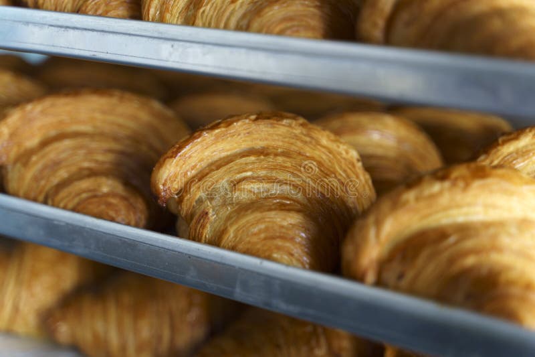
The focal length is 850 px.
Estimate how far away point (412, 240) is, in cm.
32.2
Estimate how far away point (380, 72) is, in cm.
29.6
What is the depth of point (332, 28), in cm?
37.8
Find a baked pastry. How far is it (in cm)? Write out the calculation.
Position in the image: (266, 188)
Edges: (154, 170), (368, 204)
Size in pixels = √((368 - 154)² + (204 - 170)²) = 217 px
Actual size ≈ 9.5 cm
Distance = focal length × actual size / size in pixels = 850 × 9.5 / 217 = 37.2 cm
